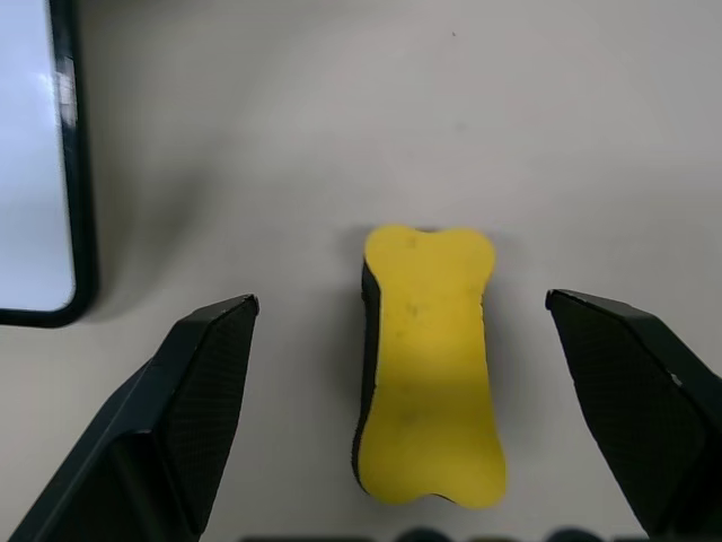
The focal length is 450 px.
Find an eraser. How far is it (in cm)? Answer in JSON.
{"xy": [432, 360], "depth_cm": 11.0}
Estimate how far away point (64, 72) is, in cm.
10.0
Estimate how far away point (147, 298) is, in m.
0.122
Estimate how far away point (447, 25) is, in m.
0.147
